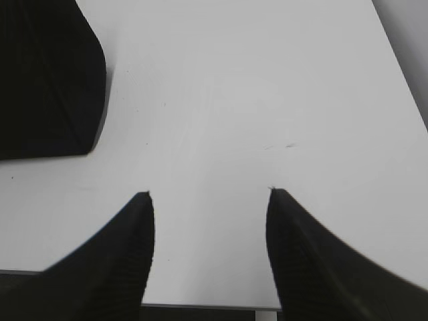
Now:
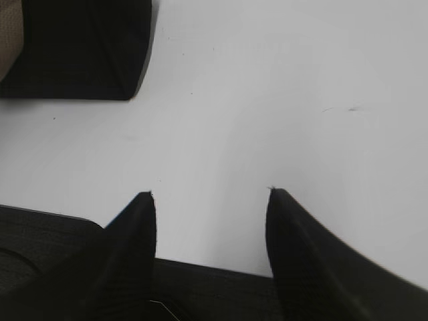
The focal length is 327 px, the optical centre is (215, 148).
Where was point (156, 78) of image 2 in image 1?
[112, 133]
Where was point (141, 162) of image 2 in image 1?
[99, 210]
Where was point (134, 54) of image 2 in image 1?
[91, 112]
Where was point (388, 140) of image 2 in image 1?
[323, 169]
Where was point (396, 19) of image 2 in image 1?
[316, 71]
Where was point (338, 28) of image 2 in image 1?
[269, 81]
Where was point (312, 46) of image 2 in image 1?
[250, 97]
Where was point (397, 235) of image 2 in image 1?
hidden
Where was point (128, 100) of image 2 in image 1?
[85, 154]
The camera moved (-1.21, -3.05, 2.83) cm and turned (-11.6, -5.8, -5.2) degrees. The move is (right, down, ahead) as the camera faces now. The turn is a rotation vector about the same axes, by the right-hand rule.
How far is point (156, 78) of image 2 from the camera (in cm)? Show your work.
In image 1: (112, 133)
Lens distortion: small
Corrected for the turn = (112, 133) rotated by (11.6, 5.8, 5.2) degrees = (149, 58)
Disparity in y = 58 − 78 = -20 px
Pixels from centre = 58 − 148 = -90 px
Depth = (focal length × move down − pixels from centre × move ahead) ÷ disparity = (327 × (-3.05) − (-90) × 2.83) ÷ (-20) = (-997.35 − (-254.7)) ÷ (-20) = -742.65 ÷ (-20) = 37.1 cm
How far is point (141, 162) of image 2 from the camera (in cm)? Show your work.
In image 1: (99, 210)
Lens distortion: small
Corrected for the turn = (99, 210) rotated by (11.6, 5.8, 5.2) degrees = (135, 133)
Disparity in y = 133 − 162 = -29 px
Pixels from centre = 133 − 148 = -15 px
Depth = (focal length × move down − pixels from centre × move ahead) ÷ disparity = (327 × (-3.05) − (-15) × 2.83) ÷ (-29) = (-997.35 − (-42.45)) ÷ (-29) = -954.9 ÷ (-29) = 32.9 cm
